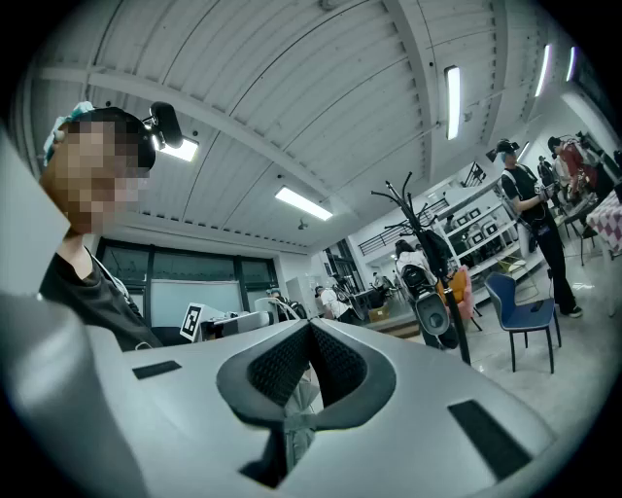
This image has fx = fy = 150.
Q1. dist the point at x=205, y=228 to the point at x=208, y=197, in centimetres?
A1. About 75.8cm, straight-line.

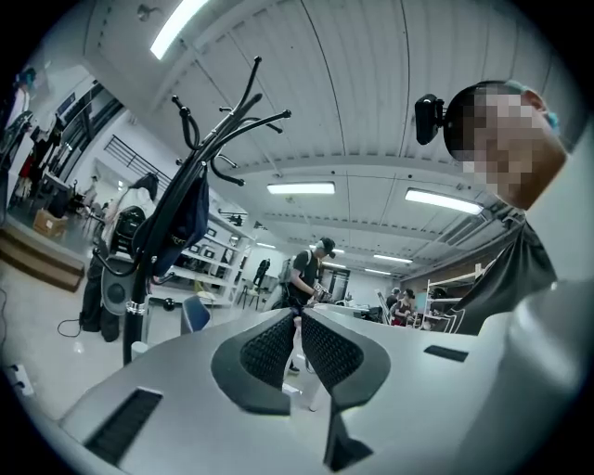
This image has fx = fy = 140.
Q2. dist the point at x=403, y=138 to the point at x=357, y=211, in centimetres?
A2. About 171.1cm, straight-line.

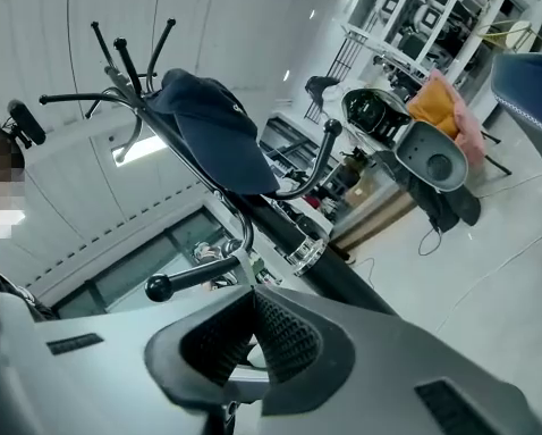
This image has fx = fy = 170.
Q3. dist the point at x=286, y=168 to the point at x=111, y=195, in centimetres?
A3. About 425.6cm, straight-line.

